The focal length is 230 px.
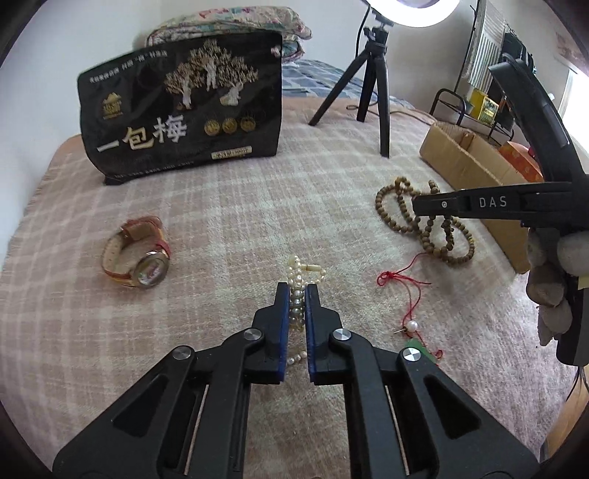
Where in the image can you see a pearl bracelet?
(296, 295)

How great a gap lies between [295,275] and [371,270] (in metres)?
0.073

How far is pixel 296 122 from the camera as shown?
34.0 cm

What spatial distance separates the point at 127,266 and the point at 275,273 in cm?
12.3

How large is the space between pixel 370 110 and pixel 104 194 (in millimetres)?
521

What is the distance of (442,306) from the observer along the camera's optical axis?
15.2cm

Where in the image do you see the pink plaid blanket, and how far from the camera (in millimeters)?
[228, 206], 200 millimeters

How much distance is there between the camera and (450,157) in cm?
25.4

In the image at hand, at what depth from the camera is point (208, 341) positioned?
12.4cm

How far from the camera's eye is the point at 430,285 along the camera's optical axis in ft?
0.541

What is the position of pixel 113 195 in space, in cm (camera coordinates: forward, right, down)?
(19.5, -20.5, -4.2)

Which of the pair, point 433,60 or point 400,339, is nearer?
point 400,339

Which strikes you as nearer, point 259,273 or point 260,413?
point 260,413

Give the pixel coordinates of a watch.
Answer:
(138,258)

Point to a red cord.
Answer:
(411, 290)

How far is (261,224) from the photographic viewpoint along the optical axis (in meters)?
0.190

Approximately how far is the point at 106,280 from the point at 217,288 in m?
0.100

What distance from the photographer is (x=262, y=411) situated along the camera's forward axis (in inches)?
3.92

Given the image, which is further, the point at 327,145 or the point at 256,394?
the point at 327,145

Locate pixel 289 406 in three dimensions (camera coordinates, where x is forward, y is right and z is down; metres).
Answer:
(0.104, -0.003, 0.101)

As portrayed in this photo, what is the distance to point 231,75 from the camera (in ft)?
0.609
